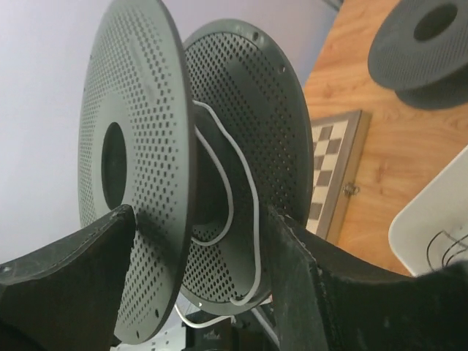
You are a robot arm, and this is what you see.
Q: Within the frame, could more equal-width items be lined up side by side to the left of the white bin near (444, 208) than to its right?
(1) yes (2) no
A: 1
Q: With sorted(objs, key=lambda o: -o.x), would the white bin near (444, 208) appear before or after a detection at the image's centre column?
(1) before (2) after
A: 1
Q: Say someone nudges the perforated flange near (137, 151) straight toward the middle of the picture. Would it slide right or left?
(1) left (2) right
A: 2
